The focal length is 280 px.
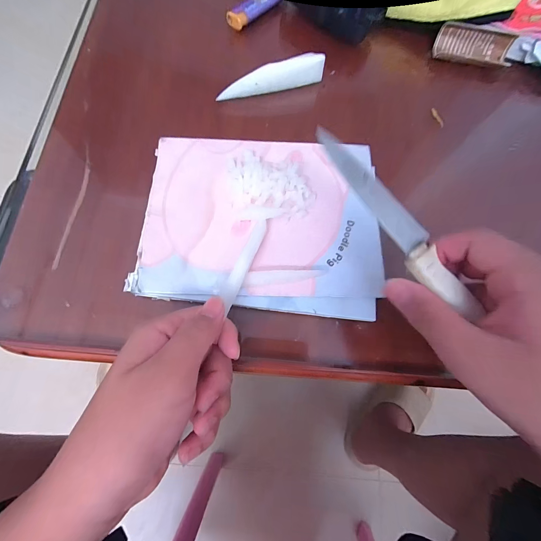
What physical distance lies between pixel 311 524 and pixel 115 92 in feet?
2.94

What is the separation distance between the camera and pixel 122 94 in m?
0.28

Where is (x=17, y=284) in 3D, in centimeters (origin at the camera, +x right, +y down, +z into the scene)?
(-20.3, 1.1, 22.3)

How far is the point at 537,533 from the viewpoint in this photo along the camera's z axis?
0.14 m

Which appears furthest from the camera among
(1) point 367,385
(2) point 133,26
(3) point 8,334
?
(1) point 367,385

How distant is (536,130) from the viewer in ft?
1.03

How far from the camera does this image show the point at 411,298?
159 mm

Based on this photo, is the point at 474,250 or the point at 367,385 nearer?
the point at 474,250

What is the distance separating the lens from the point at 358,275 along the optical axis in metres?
0.22

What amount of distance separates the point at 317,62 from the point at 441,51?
0.15 meters

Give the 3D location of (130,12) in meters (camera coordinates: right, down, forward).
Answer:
(-0.157, -0.291, 0.313)

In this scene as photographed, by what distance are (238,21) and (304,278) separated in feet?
0.94

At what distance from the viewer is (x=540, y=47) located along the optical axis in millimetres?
294

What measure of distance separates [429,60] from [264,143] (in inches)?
9.76

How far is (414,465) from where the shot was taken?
0.56 meters

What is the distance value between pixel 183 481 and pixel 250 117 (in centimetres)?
78.6

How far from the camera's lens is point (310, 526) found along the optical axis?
2.141 feet

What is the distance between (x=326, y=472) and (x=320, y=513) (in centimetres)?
8.4

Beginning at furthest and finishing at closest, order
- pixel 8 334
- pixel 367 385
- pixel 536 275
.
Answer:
pixel 367 385
pixel 8 334
pixel 536 275

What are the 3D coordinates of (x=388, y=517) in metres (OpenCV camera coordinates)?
(0.251, 0.526, 0.592)

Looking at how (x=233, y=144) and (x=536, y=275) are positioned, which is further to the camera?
(x=233, y=144)

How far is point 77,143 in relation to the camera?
26.2cm
